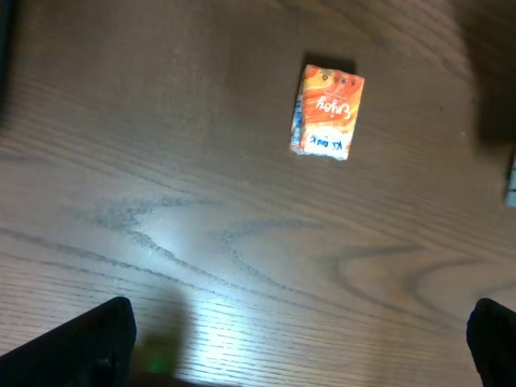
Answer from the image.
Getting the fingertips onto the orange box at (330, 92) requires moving 2.6 cm to the right, 1.9 cm up and 23.4 cm forward.
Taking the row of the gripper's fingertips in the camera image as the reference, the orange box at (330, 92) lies above it.
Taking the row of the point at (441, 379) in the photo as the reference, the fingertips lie above it.
